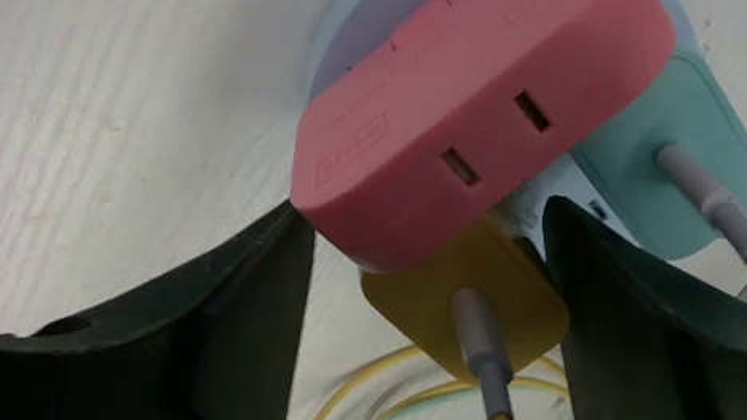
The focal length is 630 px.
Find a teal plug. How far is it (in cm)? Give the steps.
Location: (685, 109)
Opposite edges: (575, 162), (718, 85)
Size in pixels = sqrt((718 - 575)^2 + (162 - 85)^2) = 162 px
Actual size ≈ 3.4 cm
Depth = focal length * actual size / size in pixels = 630 * 3.4 / 162 = 13.2 cm
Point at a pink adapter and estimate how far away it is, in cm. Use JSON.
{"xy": [519, 58], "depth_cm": 9.6}
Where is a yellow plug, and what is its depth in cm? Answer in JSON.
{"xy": [482, 261], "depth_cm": 12.3}
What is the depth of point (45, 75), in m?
0.158
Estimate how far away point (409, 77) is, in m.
0.117
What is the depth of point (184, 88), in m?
0.165
